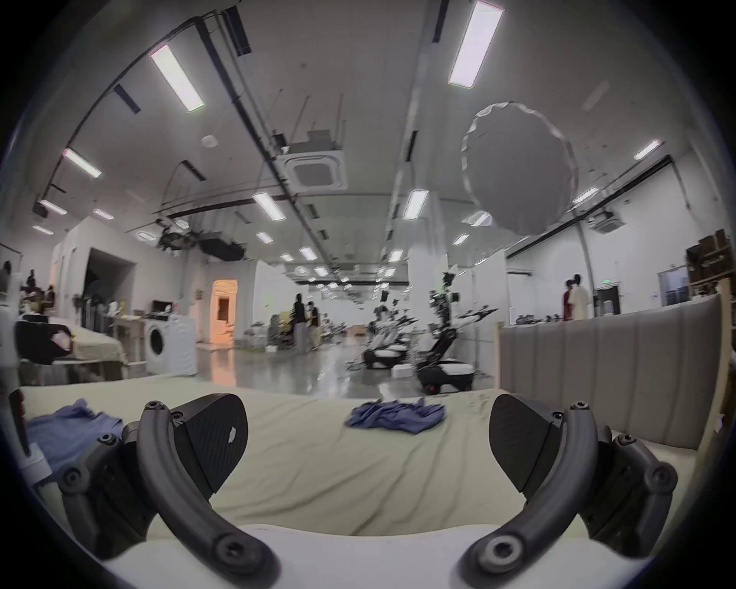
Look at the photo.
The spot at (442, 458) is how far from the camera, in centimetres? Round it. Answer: 44cm.
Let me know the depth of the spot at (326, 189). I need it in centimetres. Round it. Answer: About 371cm from the camera.
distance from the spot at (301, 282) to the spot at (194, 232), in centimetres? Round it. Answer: Around 437cm.
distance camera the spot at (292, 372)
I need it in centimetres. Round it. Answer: Looks like 367cm.
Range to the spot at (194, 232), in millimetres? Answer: 5679mm, roughly.
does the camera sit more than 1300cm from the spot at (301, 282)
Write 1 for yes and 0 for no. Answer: 0
